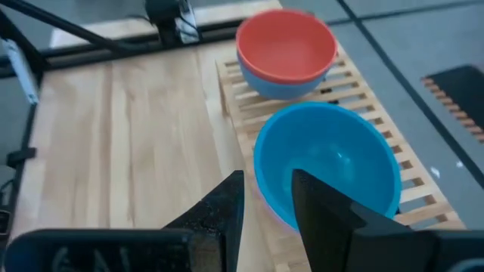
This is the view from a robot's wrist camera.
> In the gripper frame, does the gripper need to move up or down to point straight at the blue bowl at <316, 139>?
down
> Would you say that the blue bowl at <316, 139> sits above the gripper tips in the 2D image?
Yes.
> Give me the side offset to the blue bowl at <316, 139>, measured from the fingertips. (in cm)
right by 8
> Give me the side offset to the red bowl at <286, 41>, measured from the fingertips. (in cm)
right by 6
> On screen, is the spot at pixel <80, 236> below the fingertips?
Yes.
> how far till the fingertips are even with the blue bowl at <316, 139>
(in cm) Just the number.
19
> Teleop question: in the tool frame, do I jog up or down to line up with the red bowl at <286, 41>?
up
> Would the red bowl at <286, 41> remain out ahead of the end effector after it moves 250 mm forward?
Yes.
